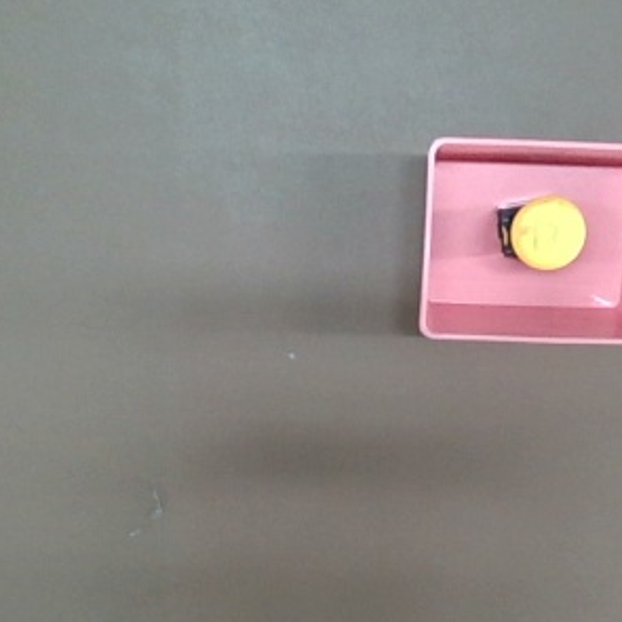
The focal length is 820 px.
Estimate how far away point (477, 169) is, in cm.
50.4
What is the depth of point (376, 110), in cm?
49.5
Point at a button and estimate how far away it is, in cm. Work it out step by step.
Position in the image: (547, 232)
Endpoints: (509, 234), (585, 234)
Size in the image = 585 - 509 = 76 px
Physical size ≈ 4.0 cm
Depth = focal length * physical size / size in the image = 820 * 4.0 / 76 = 43.2 cm
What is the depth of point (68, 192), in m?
0.506
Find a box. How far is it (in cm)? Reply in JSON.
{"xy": [553, 325], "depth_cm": 49.1}
